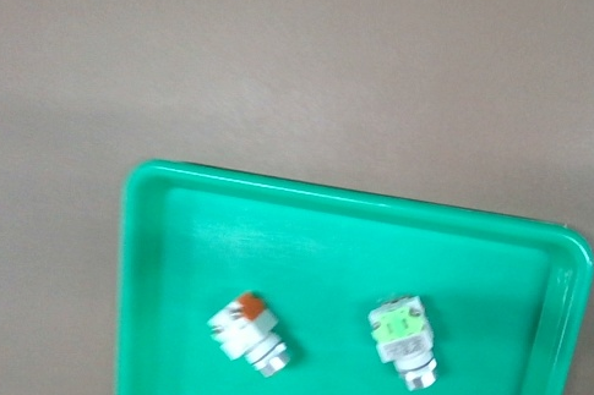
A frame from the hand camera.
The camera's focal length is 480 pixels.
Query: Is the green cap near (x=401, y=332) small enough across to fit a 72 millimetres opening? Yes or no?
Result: Yes.
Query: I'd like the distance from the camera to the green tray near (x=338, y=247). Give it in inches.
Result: About 14.2 inches.
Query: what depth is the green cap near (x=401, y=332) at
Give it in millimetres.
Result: About 333 millimetres.
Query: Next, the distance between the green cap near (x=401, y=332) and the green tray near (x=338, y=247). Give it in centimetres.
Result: About 7.9 centimetres.
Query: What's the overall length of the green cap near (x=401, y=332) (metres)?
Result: About 0.066 metres.
